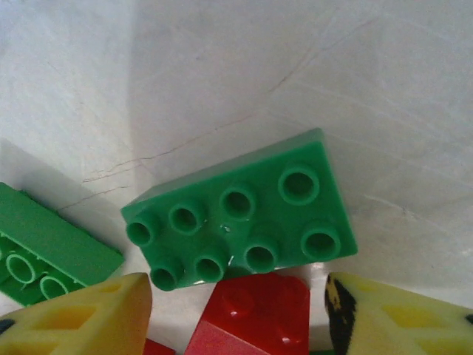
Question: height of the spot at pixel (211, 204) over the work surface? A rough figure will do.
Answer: 18 millimetres.

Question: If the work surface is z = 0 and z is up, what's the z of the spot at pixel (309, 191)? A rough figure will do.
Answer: 20 millimetres.

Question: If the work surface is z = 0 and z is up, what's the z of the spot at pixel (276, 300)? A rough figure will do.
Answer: 15 millimetres.

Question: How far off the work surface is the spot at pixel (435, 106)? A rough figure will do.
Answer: 0 millimetres.

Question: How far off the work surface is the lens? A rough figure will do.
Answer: 88 millimetres.

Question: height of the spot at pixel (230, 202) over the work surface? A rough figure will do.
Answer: 19 millimetres.

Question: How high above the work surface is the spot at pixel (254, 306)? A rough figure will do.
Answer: 22 millimetres.

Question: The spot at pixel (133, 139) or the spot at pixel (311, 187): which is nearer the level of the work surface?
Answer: The spot at pixel (133, 139).

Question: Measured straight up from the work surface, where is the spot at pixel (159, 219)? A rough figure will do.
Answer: 18 millimetres.

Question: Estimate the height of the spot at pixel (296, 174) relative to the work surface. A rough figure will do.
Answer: 19 millimetres.

